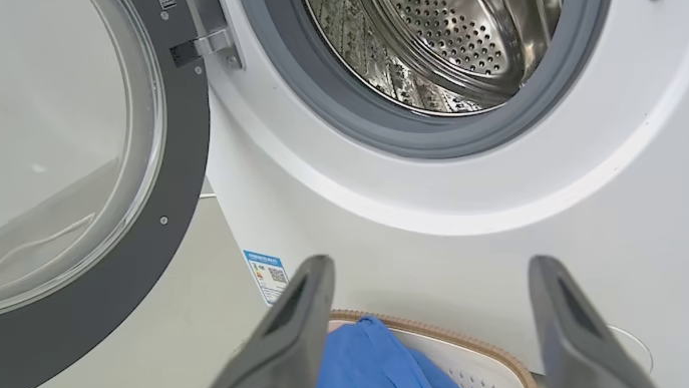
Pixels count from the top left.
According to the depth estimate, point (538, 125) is 424 mm from the camera.
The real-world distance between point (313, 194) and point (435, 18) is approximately 404 mm.
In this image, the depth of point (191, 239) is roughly 1105 mm.
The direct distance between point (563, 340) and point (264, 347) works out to 52 mm.
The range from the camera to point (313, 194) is 592 mm.
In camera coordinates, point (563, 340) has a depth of 81 mm.
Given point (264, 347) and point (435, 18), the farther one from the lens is point (435, 18).
